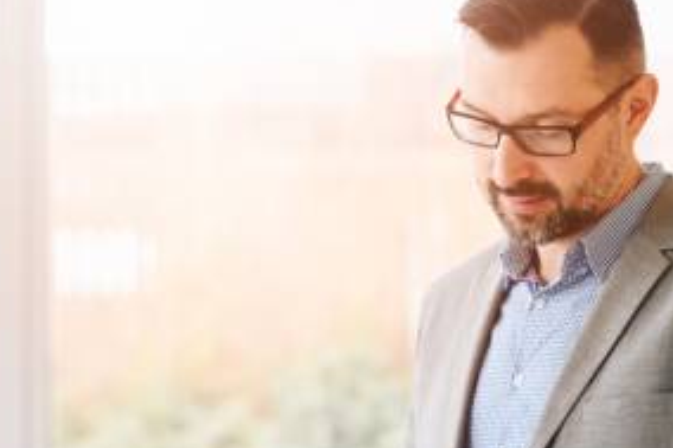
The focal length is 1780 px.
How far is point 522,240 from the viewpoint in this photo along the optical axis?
2.08 metres

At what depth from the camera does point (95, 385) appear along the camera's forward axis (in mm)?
3614

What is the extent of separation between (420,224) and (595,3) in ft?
5.43

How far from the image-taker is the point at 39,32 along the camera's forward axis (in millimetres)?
3604

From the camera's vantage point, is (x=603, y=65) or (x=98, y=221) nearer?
(x=603, y=65)

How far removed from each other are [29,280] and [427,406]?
1.55m

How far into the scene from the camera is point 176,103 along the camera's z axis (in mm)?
3636

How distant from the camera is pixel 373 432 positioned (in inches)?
143

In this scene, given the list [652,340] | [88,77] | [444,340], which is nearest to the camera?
[652,340]

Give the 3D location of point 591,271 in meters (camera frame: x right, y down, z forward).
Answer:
(0.30, 0.06, 2.07)

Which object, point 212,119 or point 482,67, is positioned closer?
point 482,67

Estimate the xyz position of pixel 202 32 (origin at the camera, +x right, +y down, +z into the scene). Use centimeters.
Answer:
(-27, -39, 364)

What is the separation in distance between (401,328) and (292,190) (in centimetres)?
36

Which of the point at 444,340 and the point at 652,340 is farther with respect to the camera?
the point at 444,340

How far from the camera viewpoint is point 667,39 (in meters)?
3.68

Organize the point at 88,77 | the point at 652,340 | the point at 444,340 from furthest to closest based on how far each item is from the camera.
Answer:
the point at 88,77
the point at 444,340
the point at 652,340

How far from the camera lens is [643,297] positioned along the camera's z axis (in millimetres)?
1945

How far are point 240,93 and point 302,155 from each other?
0.18 metres

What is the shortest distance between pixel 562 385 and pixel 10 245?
1.88 meters

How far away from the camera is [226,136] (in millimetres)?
3639

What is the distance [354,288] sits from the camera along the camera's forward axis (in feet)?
12.0

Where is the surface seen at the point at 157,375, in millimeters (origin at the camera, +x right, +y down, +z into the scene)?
(-366, 310, 3618)

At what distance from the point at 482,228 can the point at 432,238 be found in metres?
0.10
